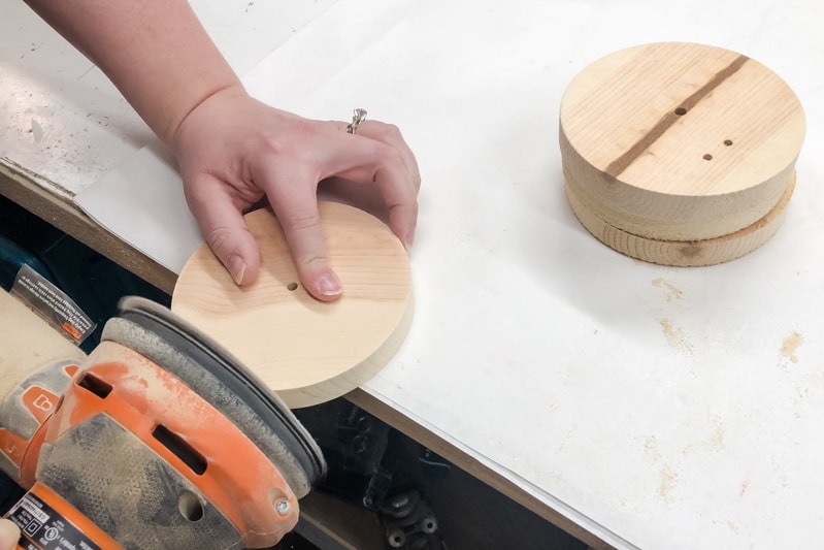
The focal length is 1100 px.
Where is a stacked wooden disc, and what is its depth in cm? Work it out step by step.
Pixel: (680, 152)
Endpoints: (560, 137), (793, 166)
Size in pixels = sqrt((793 - 560)**2 + (166 - 137)**2) = 235 px
Real size ~ 13.1 cm
Depth = focal length * real size / size in pixels = 1100 * 13.1 / 235 = 61.3 cm
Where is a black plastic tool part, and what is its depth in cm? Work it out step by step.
Pixel: (229, 379)
Endpoints: (128, 296), (324, 465)
Size in pixels = sqrt((324 - 128)**2 + (465 - 296)**2) = 259 px
Real size ~ 12.1 cm
Depth = focal length * real size / size in pixels = 1100 * 12.1 / 259 = 51.4 cm
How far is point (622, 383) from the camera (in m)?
0.594
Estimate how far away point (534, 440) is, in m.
0.579
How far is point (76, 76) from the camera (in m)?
0.779
